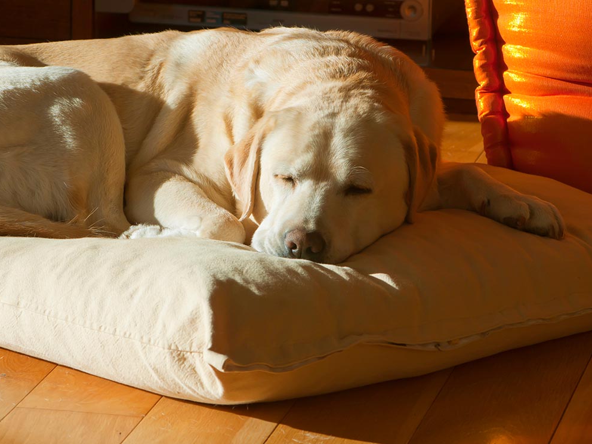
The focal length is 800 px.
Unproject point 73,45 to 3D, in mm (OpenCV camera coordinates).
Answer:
(-847, -672, 3041)

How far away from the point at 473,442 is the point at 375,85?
113cm

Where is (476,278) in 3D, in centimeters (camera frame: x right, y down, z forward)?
(46, 15, 207)

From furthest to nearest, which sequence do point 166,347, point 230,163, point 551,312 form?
point 230,163, point 551,312, point 166,347

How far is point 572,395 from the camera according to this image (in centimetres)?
194

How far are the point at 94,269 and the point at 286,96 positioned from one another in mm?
844

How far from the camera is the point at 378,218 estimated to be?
2258mm

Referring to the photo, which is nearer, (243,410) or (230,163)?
(243,410)

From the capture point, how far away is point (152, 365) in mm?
1786

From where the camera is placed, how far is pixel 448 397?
1919mm

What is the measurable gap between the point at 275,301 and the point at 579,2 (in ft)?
5.37

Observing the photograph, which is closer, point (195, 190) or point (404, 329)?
point (404, 329)

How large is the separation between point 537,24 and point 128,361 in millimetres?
1897

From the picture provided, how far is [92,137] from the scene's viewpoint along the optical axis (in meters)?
2.67

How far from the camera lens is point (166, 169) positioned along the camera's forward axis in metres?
2.74

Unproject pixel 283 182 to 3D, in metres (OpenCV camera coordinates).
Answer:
(-0.03, -0.11, 2.25)

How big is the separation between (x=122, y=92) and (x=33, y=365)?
121 centimetres

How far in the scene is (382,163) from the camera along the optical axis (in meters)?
2.22

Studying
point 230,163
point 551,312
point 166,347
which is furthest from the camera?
point 230,163

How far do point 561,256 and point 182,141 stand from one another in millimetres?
1321

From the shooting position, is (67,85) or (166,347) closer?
(166,347)

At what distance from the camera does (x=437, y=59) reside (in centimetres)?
485

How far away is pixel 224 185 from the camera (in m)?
2.65
